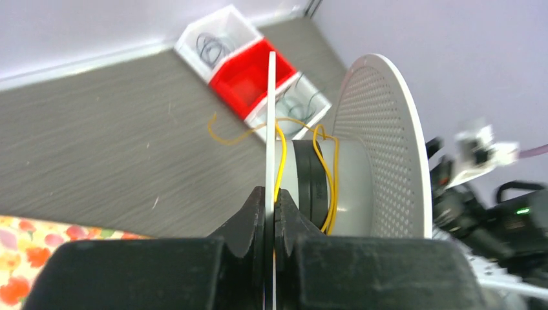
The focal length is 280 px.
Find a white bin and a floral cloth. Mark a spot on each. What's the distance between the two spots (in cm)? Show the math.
White bin: at (216, 38), depth ≈ 72.4 cm
Floral cloth: at (31, 237), depth ≈ 45.0 cm
Offset in the image plane ≈ 50.3 cm
Depth offset = 72.4 - 45.0 = 27.4 cm
Distance = √(offset in the image plane² + depth offset²) = √(50.3² + 27.4²) = 57.3 cm
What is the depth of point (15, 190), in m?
0.481
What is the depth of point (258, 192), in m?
0.128
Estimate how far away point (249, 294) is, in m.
0.060
